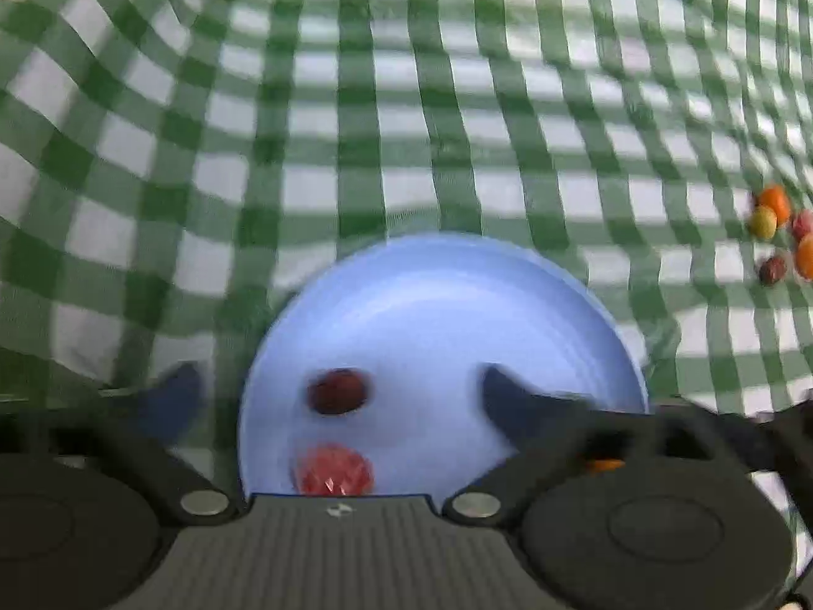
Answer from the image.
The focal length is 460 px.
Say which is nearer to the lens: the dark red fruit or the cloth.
dark red fruit
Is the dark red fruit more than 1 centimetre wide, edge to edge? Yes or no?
yes
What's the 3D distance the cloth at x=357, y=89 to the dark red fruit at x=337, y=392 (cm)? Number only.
22.2
